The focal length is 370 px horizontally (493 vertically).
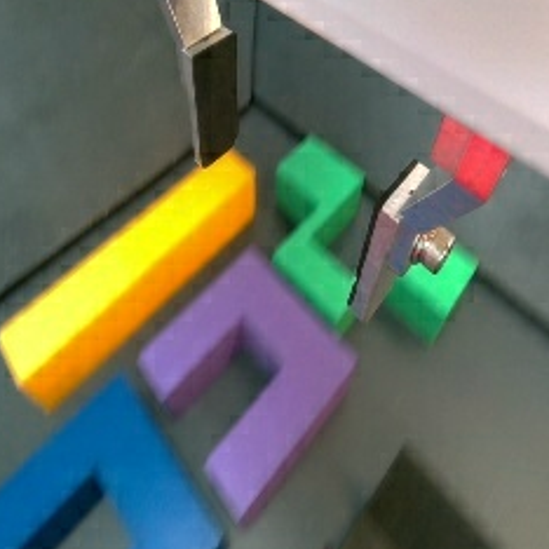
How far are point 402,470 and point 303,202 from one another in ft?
0.571

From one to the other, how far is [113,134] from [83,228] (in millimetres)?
68

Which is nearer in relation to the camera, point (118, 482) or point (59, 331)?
point (118, 482)

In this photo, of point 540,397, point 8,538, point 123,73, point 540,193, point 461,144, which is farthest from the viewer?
point 123,73

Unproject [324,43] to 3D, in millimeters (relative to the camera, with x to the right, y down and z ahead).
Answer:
(49, -170, 365)

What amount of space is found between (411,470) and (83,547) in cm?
19.0

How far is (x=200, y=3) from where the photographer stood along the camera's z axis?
5.52 inches

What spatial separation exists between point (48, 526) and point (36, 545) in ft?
0.034

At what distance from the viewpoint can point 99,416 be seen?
0.212m

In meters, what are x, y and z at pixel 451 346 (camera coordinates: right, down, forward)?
(0.130, 0.040, 0.274)

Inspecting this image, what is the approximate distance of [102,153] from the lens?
317mm

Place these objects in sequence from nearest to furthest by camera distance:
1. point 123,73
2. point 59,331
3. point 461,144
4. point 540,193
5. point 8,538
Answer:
point 461,144
point 8,538
point 59,331
point 540,193
point 123,73

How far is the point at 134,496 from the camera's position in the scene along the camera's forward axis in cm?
19.2

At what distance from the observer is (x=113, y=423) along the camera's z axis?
0.690 ft

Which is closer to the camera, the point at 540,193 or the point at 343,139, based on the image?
the point at 540,193

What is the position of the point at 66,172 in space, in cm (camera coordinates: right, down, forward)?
(-17.4, -6.4, 30.2)

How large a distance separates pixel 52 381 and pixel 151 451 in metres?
0.084

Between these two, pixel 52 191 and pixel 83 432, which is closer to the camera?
pixel 83 432

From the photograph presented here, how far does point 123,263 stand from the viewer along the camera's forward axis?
0.257 m

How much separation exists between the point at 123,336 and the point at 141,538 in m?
0.117

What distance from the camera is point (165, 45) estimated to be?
0.346 meters

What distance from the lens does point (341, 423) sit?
0.802ft

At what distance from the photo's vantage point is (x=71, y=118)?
302mm
